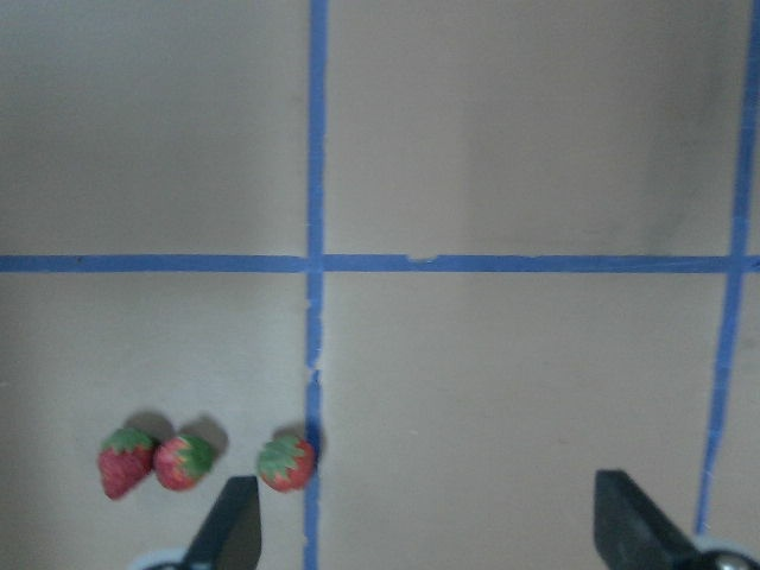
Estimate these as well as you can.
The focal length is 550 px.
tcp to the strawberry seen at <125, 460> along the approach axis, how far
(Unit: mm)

around 140 mm

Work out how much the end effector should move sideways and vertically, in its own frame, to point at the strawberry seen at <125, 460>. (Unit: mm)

left by 157 mm, down by 54 mm

